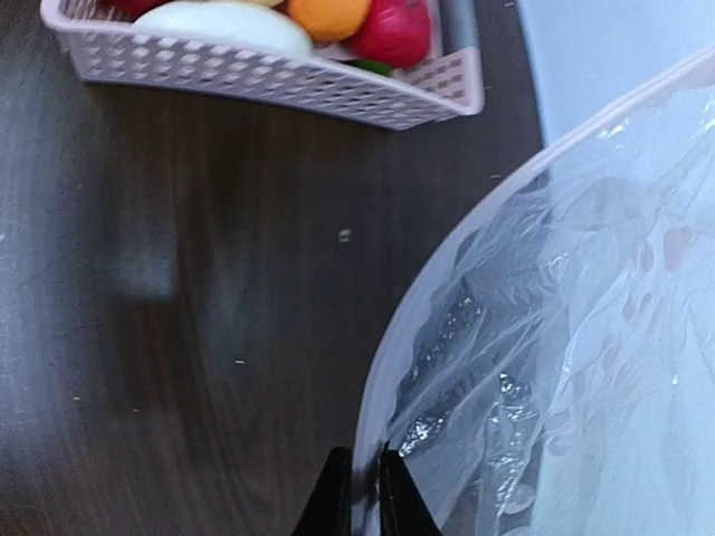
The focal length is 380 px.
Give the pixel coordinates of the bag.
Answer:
(559,335)

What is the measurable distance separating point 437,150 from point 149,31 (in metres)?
0.290

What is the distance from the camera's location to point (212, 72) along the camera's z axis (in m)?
0.198

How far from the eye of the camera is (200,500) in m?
0.231

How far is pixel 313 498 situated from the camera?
70mm

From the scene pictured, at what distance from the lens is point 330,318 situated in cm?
29.8

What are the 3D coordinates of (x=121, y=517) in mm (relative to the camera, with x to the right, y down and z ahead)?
(-177, 184, 195)

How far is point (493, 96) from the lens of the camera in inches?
16.99

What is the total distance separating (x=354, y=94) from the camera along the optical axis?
0.241 m

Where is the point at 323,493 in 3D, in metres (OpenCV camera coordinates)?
(-0.008, 0.049, 0.071)

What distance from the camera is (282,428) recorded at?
272 millimetres

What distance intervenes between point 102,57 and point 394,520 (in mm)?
249

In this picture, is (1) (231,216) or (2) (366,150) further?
(2) (366,150)

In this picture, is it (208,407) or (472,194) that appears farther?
(472,194)

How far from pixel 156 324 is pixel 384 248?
195mm

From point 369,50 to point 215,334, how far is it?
243mm

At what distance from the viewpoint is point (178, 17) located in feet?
0.592

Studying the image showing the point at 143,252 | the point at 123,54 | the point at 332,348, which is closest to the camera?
the point at 123,54
